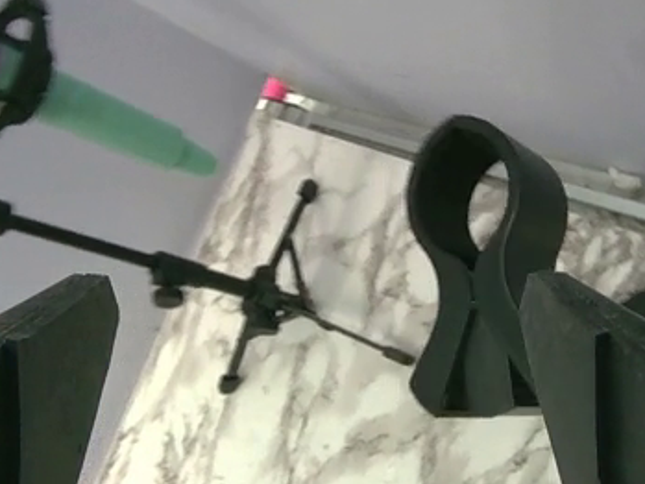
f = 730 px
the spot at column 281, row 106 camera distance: 28.4 in
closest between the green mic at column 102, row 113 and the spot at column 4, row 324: The spot at column 4, row 324
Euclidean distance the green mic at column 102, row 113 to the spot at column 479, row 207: 10.4 in
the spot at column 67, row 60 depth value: 24.2 in
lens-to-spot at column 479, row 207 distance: 20.5 in
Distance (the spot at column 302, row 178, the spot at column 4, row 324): 21.8 in
